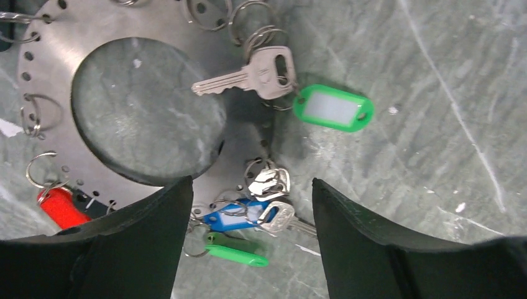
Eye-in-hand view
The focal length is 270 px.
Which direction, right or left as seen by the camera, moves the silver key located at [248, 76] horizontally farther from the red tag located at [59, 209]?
right
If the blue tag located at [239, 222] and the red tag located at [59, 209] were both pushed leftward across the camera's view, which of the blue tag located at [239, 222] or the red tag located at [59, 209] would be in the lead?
the red tag
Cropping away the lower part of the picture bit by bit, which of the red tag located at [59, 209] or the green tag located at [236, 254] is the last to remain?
the red tag
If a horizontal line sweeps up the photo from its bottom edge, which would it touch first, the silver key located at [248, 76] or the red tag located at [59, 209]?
the red tag
